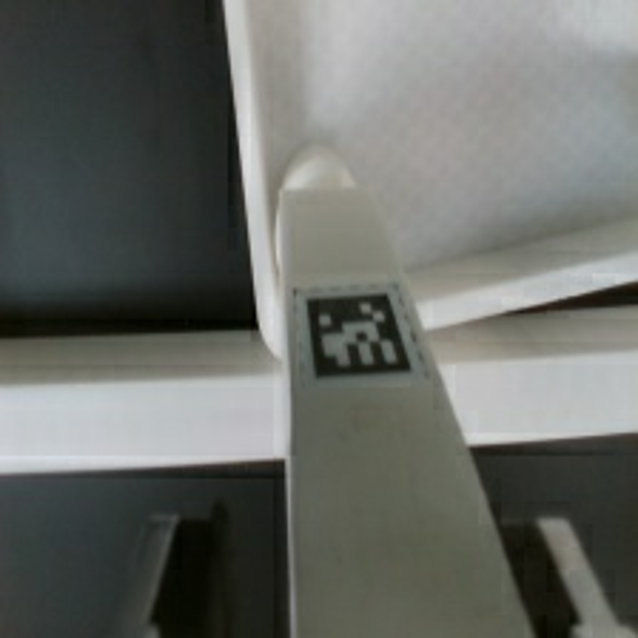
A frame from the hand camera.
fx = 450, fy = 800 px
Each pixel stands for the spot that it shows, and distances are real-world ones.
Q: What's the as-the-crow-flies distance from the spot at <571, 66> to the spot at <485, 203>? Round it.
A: 4 centimeters.
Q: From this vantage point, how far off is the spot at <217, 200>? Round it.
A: 19 centimeters.
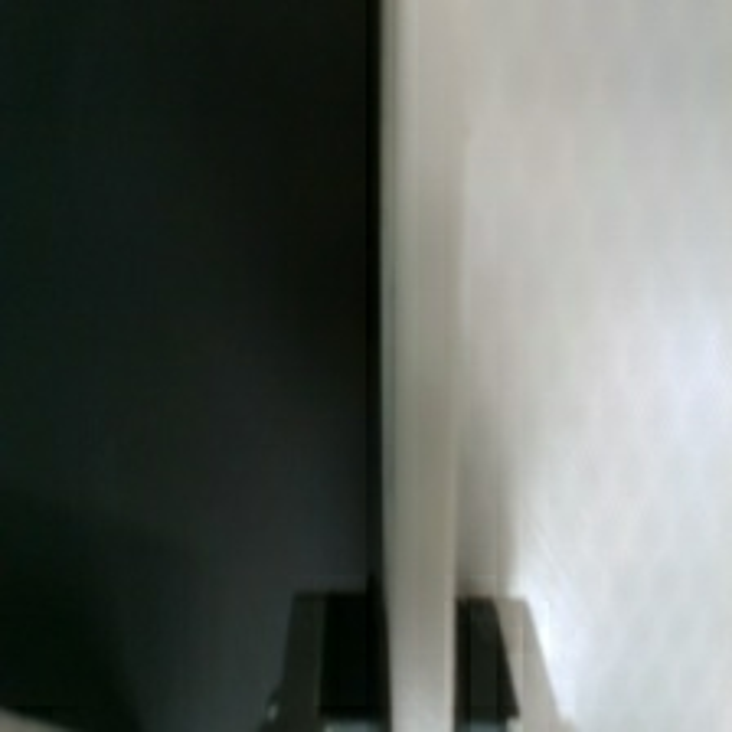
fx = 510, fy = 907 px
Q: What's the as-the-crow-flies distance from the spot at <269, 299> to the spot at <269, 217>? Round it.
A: 1 centimeter.
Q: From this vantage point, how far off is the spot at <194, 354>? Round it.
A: 10 centimeters.
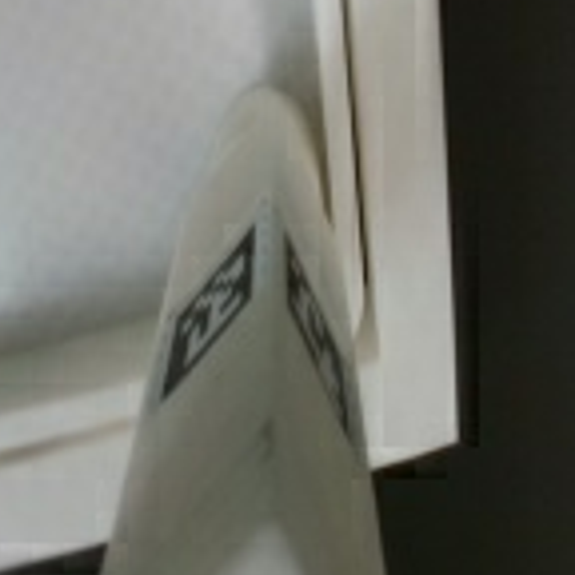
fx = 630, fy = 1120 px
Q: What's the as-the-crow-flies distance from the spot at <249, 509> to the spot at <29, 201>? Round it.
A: 15 centimeters.
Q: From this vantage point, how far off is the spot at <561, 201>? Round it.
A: 20 centimeters.
